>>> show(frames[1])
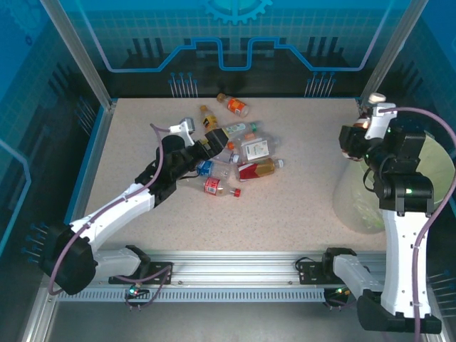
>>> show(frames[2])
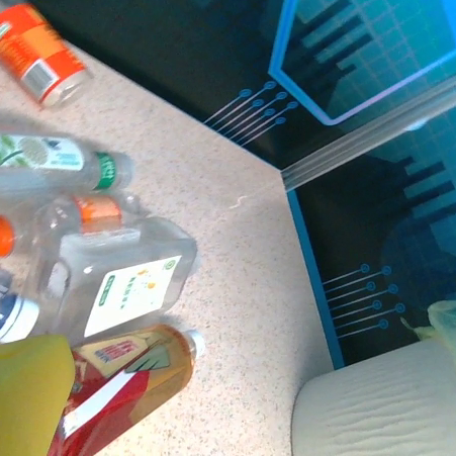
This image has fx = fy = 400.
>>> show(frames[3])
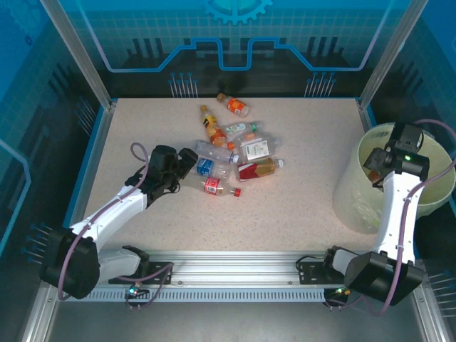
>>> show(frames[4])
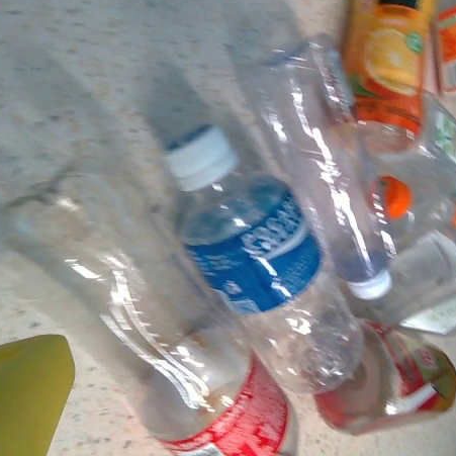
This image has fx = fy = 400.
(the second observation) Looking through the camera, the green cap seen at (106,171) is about 382 mm away.
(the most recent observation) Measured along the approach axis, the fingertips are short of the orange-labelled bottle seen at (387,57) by 209 mm.
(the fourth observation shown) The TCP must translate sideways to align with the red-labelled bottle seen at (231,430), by 15 mm left.
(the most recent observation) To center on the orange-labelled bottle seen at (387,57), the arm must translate right.
